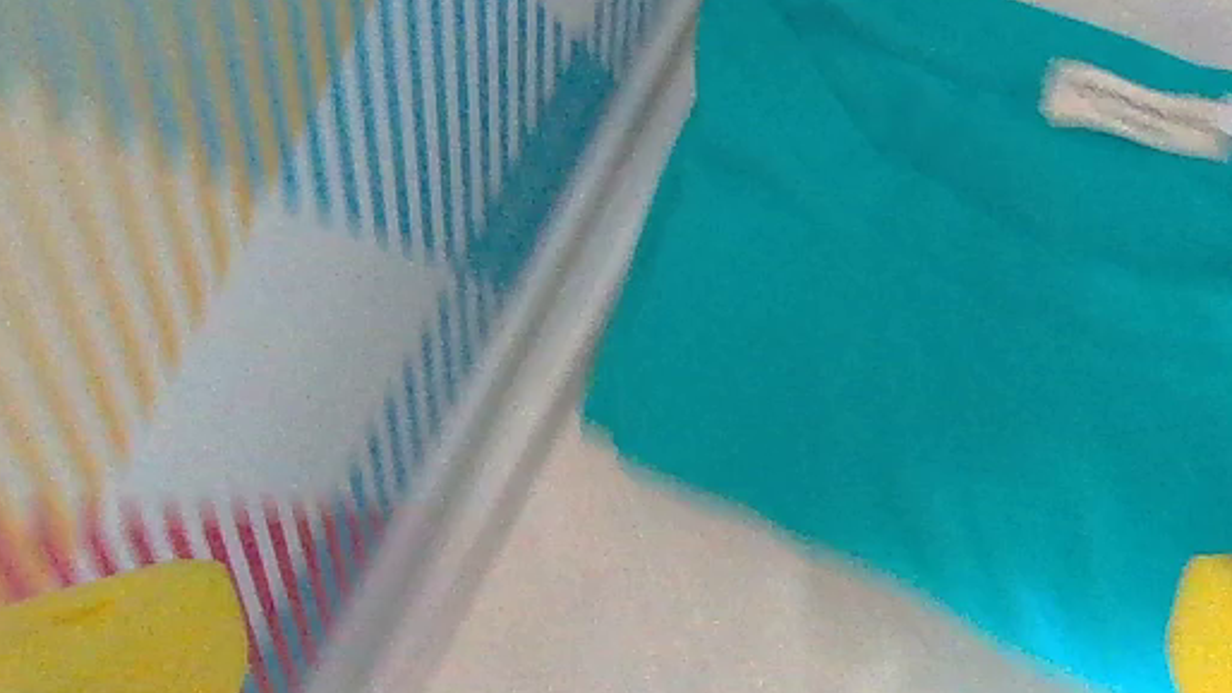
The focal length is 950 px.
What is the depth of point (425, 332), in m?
0.30
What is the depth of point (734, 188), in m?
0.23
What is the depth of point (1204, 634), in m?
0.09
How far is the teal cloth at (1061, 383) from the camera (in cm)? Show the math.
Actual size ≈ 13.8 cm
Edge pixels: (987, 632), (1161, 53)
Size in the image = √((1161 - 987)² + (632 - 53)²) = 605 px
Distance from the camera = focal length · actual size / size in the image = 950 · 13.8 / 605 = 21.7 cm
